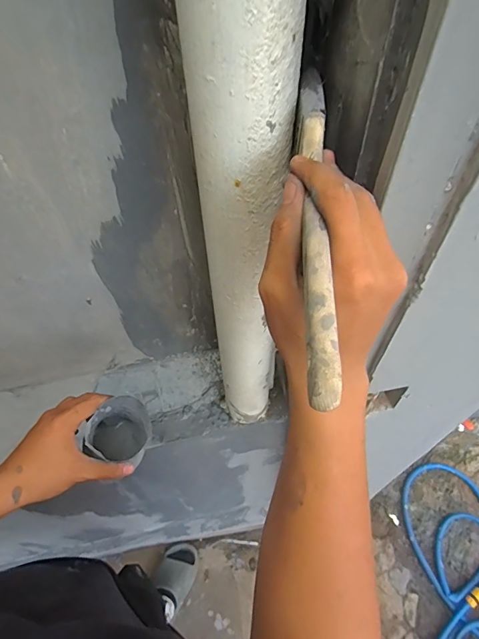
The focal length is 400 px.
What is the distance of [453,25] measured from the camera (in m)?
0.171

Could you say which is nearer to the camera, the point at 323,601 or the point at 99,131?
the point at 323,601

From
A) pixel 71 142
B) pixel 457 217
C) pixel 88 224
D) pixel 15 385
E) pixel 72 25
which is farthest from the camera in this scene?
pixel 15 385

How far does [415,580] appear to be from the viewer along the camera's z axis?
1.290 meters

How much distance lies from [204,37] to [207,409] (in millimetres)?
606

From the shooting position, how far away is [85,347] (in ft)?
2.171

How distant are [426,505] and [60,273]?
1.421 metres

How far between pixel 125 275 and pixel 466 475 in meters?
1.434

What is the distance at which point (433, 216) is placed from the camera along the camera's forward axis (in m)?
0.262

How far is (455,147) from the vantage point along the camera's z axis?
22.0 cm

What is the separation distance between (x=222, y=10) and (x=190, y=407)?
0.623 meters

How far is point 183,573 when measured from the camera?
126.3cm

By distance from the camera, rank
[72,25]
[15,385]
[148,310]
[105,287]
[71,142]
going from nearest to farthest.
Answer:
[72,25] → [71,142] → [105,287] → [148,310] → [15,385]

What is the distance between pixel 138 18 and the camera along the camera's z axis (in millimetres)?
319

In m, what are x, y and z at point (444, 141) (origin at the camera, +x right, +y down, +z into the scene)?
(0.110, -0.096, 0.217)

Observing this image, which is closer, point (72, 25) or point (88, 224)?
point (72, 25)

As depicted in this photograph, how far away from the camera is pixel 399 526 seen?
4.471 feet

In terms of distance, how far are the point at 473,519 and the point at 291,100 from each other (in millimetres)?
1565

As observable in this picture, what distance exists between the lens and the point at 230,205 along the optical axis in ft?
1.016

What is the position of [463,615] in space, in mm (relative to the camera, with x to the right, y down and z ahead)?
(678, 896, 1220)

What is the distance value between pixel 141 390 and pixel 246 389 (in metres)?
0.241

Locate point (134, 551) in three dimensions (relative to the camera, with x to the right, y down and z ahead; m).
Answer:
(-0.336, 0.742, 1.289)

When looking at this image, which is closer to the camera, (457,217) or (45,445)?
(457,217)
